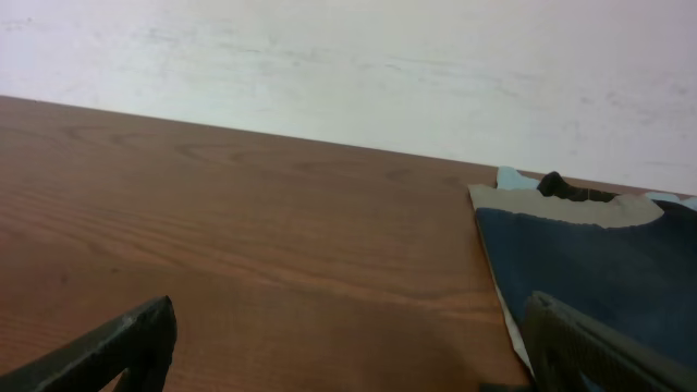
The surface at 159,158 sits 0.512 meters from the camera.
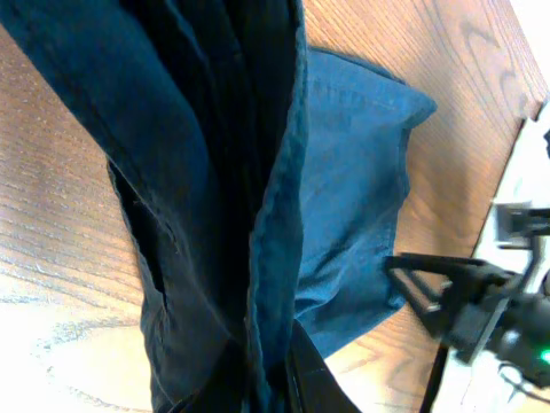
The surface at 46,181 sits 0.221 meters from the camera.
